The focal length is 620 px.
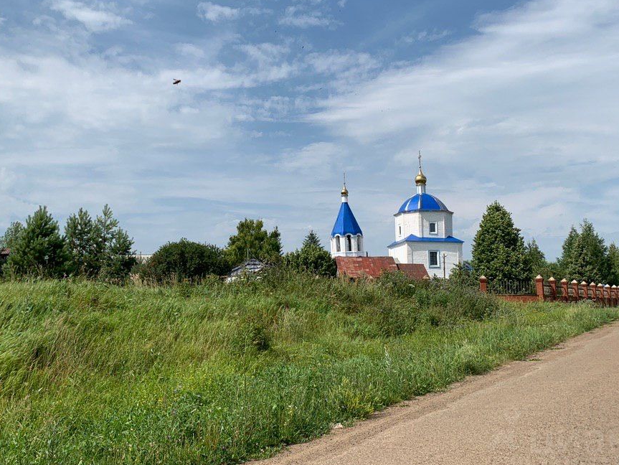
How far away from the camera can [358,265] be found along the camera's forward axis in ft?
226

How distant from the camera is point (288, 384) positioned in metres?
8.10

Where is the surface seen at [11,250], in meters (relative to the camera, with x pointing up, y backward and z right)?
(-1.04, -34.48, -17.00)

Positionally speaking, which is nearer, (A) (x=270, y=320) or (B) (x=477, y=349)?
(B) (x=477, y=349)

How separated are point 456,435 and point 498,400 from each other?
6.38ft

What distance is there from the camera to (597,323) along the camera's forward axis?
21114 mm

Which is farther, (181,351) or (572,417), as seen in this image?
(181,351)

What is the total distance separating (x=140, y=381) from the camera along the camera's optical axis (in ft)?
30.4

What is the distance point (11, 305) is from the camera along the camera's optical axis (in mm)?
11089

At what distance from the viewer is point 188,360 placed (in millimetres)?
10720

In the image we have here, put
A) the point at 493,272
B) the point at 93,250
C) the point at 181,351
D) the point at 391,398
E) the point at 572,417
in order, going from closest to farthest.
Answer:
the point at 572,417 < the point at 391,398 < the point at 181,351 < the point at 93,250 < the point at 493,272

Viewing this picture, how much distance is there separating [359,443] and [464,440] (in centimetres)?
101

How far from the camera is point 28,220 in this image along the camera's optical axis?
32.5 meters

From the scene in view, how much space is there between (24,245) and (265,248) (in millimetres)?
41136

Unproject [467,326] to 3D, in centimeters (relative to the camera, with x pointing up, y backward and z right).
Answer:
(-254, -1732, 424)

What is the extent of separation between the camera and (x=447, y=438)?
5.97 meters

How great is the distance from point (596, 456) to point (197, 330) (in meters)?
8.28

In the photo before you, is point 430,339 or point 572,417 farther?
point 430,339

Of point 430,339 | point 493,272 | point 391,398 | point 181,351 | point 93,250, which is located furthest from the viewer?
point 493,272

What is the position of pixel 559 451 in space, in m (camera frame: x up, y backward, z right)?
(-1.76, -5.30, 2.01)

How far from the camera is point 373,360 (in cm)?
1053

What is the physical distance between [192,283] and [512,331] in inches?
330

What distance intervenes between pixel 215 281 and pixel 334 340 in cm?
476
